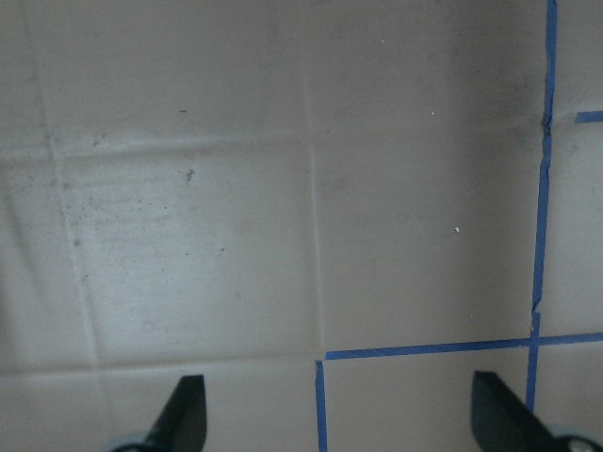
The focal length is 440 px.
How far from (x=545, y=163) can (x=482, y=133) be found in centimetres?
7.2

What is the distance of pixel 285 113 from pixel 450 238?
21.0 cm

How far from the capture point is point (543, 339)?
1.573ft

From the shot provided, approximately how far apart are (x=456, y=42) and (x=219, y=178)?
26.0 centimetres

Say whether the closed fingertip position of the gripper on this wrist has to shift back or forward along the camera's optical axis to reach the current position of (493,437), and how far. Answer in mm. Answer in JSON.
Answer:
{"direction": "back", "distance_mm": 32}

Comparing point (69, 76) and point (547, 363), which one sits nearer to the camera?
point (69, 76)

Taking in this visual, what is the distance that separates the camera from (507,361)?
0.485 metres

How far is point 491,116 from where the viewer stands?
1.392ft

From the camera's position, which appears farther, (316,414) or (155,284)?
(316,414)

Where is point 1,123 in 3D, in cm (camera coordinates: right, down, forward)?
(-29.3, -9.9, 42.3)

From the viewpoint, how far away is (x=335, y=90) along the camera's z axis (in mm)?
418

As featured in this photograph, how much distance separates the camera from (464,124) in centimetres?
42.6

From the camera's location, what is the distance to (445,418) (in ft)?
1.645

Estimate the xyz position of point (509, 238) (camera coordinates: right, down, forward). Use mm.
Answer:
(213, 13, 453)

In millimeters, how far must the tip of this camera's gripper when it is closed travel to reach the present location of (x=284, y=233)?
295

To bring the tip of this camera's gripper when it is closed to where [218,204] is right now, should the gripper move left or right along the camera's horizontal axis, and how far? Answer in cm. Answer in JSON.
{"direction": "left", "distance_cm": 9.8}

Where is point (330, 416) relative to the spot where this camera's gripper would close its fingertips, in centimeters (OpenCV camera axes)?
(1.9, 16.0, 33.9)

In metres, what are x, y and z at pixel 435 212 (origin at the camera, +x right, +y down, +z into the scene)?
(0.134, -0.014, 0.446)

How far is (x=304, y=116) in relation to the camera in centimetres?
42.3

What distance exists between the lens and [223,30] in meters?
0.405

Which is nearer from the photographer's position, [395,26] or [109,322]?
[395,26]

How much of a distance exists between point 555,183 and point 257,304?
0.329 metres

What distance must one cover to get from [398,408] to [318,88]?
359mm

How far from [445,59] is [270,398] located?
15.69 inches

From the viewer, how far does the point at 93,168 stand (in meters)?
0.433
